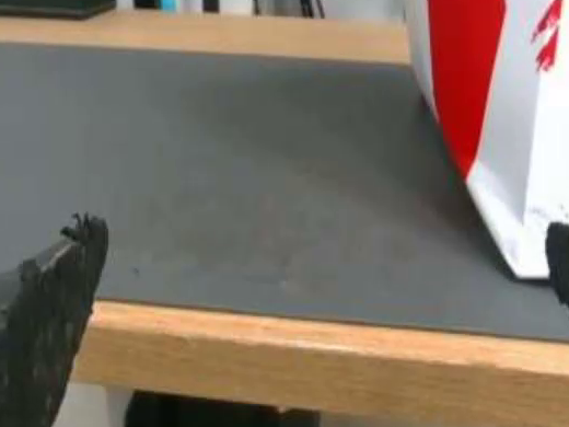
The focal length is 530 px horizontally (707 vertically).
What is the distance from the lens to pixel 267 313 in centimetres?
23.0

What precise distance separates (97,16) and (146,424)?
0.727 metres

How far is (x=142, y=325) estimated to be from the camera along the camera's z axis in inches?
8.85

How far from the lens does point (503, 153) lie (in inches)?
9.30

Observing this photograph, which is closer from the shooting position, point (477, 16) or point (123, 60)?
point (477, 16)

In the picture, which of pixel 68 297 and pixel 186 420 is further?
pixel 186 420

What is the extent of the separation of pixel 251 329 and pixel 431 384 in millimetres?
76

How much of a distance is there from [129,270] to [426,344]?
13.7cm

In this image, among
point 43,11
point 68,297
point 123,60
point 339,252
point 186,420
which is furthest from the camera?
point 186,420

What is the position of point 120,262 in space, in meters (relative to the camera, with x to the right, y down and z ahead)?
(-0.079, 0.018, 0.257)

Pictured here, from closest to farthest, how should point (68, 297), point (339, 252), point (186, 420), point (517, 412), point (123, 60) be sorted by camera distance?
1. point (68, 297)
2. point (517, 412)
3. point (339, 252)
4. point (123, 60)
5. point (186, 420)

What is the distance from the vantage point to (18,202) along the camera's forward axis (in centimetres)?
30.3

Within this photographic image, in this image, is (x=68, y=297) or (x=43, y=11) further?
(x=43, y=11)

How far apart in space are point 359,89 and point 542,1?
28.2 cm

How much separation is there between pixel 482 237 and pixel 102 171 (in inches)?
8.99

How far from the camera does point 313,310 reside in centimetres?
23.2

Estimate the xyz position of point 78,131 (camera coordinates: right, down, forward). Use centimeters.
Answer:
(-14.9, -4.4, 38.8)

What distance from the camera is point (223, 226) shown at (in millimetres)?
286

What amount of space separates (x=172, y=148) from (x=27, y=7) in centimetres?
50.0

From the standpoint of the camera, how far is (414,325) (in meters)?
0.225

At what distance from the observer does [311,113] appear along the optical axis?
0.438 m

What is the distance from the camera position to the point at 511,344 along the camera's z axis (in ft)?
0.718

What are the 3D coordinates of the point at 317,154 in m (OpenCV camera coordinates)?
(0.023, -0.030, 0.365)
